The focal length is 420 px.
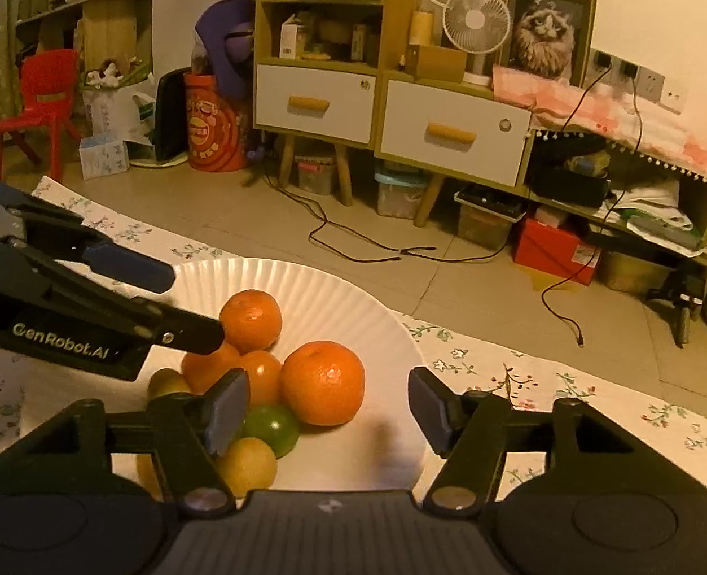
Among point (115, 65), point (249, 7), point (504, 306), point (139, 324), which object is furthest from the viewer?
point (115, 65)

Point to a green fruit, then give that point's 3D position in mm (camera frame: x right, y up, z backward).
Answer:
(273, 428), at (-36, -65, -184)

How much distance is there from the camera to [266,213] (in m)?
1.144

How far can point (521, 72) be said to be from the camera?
0.946 metres

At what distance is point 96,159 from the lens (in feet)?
4.085

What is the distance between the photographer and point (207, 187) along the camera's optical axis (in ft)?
4.111

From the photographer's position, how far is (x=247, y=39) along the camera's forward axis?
3.530 feet

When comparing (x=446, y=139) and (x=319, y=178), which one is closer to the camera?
(x=446, y=139)

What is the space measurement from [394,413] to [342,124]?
3.262 ft

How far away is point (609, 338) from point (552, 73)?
0.724 meters

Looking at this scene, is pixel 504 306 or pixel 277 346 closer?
pixel 277 346

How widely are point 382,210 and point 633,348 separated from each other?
765 mm

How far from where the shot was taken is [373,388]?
0.702ft

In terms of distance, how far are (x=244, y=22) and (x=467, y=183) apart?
839 millimetres

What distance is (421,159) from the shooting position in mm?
1021

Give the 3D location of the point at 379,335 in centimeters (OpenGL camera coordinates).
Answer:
(1.5, -2.7, -23.5)

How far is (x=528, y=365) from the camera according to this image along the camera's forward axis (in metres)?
0.268

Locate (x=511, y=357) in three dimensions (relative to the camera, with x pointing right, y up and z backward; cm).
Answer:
(11.0, -4.8, -27.4)
